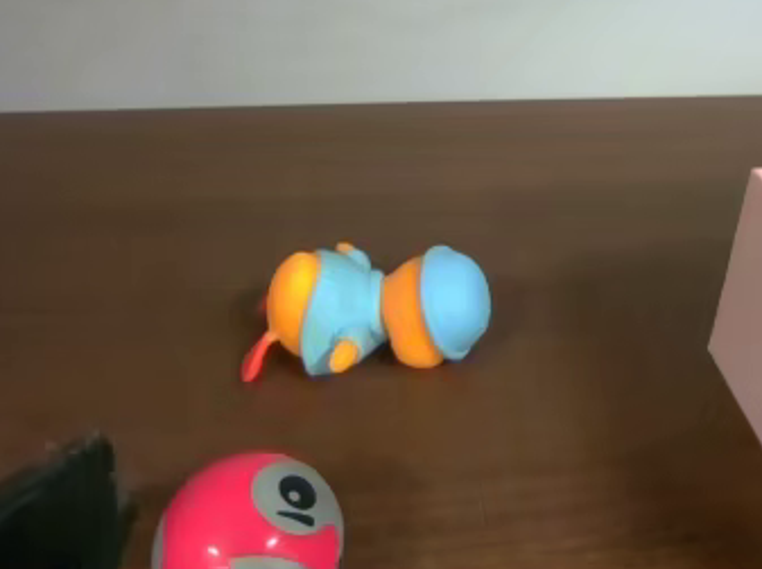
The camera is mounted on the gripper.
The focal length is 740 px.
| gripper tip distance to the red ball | 14.8 centimetres |
